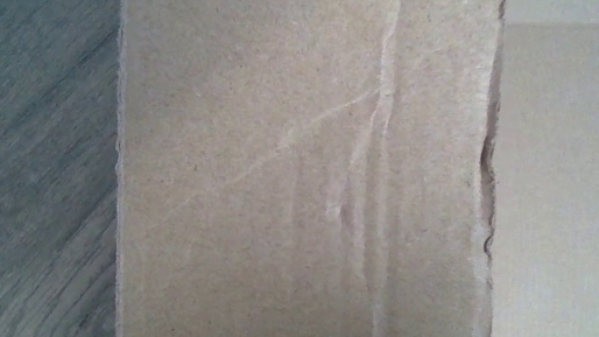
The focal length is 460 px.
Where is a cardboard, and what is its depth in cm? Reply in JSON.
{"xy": [309, 96], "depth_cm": 6.6}
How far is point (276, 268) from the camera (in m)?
0.068
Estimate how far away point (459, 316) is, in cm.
6.7
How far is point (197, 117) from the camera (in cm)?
6.7
